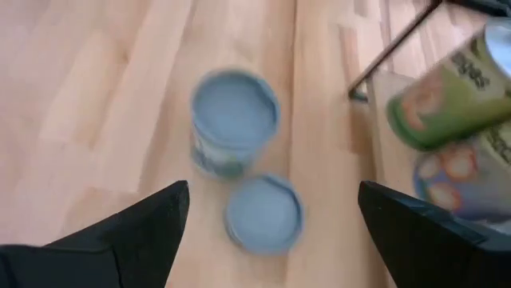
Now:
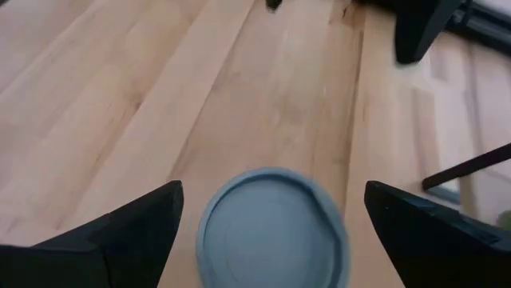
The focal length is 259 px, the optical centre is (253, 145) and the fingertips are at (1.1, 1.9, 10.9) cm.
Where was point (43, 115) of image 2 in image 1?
[54, 76]
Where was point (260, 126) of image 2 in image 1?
[223, 65]
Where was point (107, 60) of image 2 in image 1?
[93, 23]
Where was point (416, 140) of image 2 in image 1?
[343, 64]
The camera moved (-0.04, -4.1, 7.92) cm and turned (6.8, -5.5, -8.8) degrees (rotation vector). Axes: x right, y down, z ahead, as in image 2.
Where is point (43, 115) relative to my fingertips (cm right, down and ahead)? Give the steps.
Match in image 1: (54, 76)
Lens distortion: small
With the camera's turn undone = (54, 76) rotated by (-6.8, 5.5, 8.8) degrees = (105, 86)
Parallax in x = 105 − 43 = 62 px
Pixels from centre = 105 − 253 = -148 px
Depth = (focal length × move right − pixels from centre × move ahead) / parallax = (259 × (-0.04) − (-148) × 7.92) / 62 = (-10.36 − (-1172.16)) / 62 = 1161.8 / 62 = 18.7 cm
Right of the camera ≈ -15.4 cm
Down from the camera ≈ -2.2 cm
Offset = (right, down, depth) − fingertips = (-15.4, -2.2, 18.7) − (1.1, 1.9, 10.9) = (-16.5, -4.1, 7.8) cm
Between the fingers? no
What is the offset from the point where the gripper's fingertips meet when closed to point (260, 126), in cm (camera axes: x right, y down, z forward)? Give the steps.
Match in image 1: (223, 65)
Lens distortion: small
With the camera's turn undone = (223, 65) rotated by (-6.8, 5.5, 8.8) degrees = (258, 96)
Parallax in y = 96 − 126 = -30 px
Pixels from centre = 96 − 145 = -49 px
Depth = (focal length × move down − pixels from centre × move ahead) / parallax = (259 × (-4.1) − (-49) × 7.92) / (-30) = (-1061.9 − (-388.08)) / (-30) = -673.82 / (-30) = 22.5 cm
Right of the camera = (x − centre x) × depth / focal length = (260 − 253) × 22.5 / 259 = 0.6 cm
Down from the camera = (y − centre y) × depth / focal length = (126 − 145) × 22.5 / 259 = -1.7 cm
Offset = (right, down, depth) − fingertips = (0.6, -1.7, 22.5) − (1.1, 1.9, 10.9) = (-0.5, -3.6, 11.6) cm
Between the fingers? no
